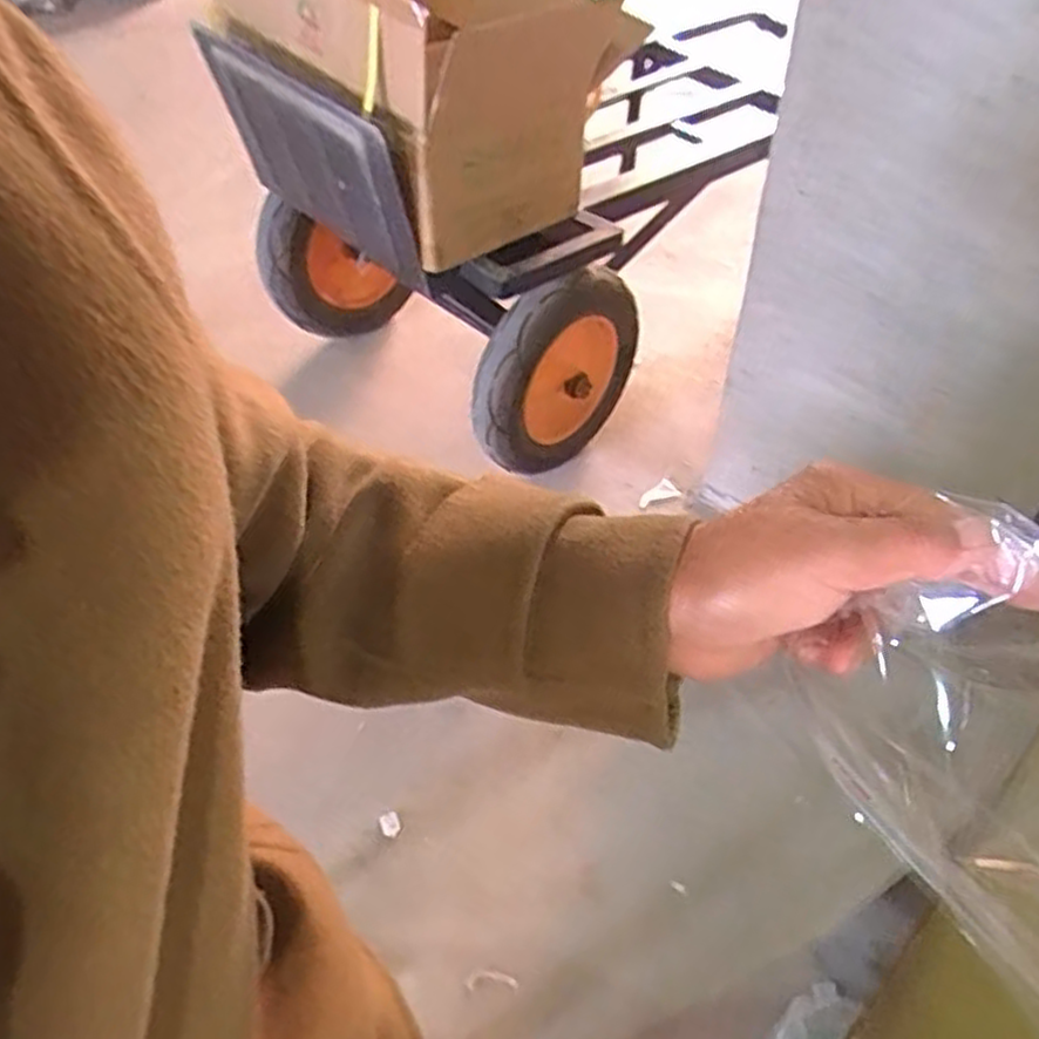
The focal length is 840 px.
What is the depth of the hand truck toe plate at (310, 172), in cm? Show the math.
Edges: (196, 23), (421, 290)
Physical size: about 42.6 cm
Size in pixels = sqrt((421 - 196)^2 + (290 - 23)^2) = 349 px
Depth = focal length * physical size / size in pixels = 840 * 42.6 / 349 = 102.5 cm
